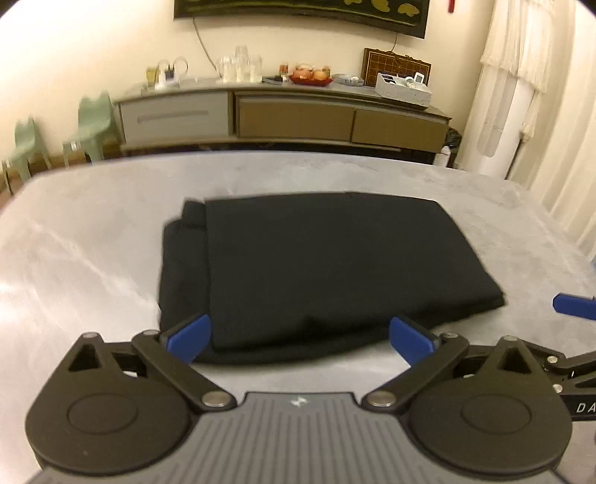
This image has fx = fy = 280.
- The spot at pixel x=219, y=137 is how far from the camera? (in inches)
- 51.7 inches
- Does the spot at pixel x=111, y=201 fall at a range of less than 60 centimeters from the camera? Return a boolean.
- true
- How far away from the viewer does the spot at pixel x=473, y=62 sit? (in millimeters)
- 1321 millimeters
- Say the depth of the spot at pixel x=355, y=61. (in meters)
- 1.386 meters
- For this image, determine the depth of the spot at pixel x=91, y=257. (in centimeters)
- 28.7 centimeters
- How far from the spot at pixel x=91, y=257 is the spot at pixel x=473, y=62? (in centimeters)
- 225.2 centimeters
